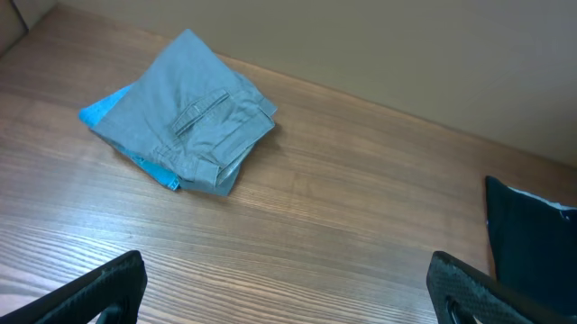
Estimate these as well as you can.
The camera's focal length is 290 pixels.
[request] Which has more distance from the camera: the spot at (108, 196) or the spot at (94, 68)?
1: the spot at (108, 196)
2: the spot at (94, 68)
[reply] 2: the spot at (94, 68)
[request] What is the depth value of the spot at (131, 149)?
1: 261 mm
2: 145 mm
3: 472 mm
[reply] 3: 472 mm
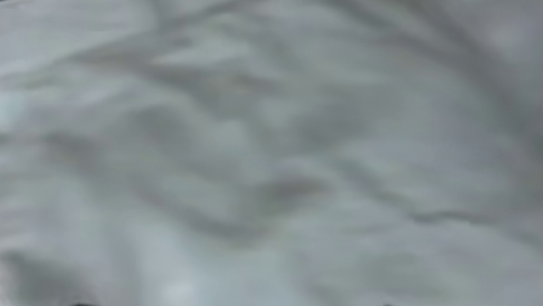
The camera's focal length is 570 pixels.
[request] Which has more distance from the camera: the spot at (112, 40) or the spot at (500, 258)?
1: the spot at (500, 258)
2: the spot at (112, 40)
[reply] 2: the spot at (112, 40)
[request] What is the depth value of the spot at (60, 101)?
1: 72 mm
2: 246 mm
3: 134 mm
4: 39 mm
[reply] 2: 246 mm
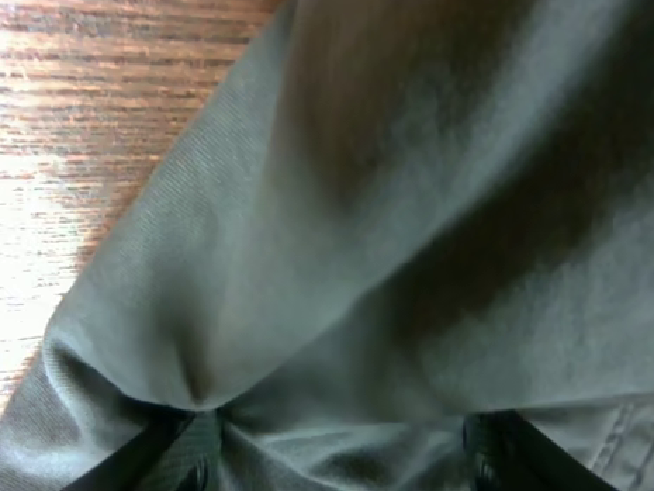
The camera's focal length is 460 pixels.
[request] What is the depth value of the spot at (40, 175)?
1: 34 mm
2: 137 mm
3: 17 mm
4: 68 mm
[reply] 4: 68 mm
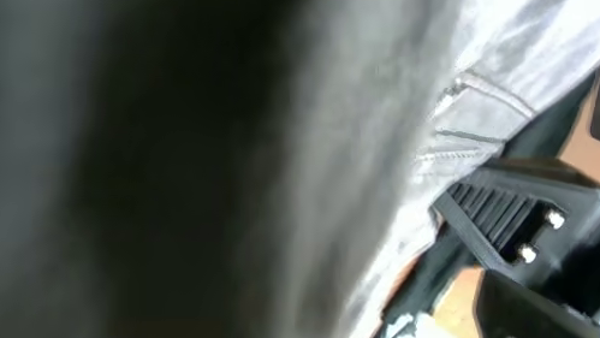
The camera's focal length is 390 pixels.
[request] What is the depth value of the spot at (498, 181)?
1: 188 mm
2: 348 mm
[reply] 1: 188 mm
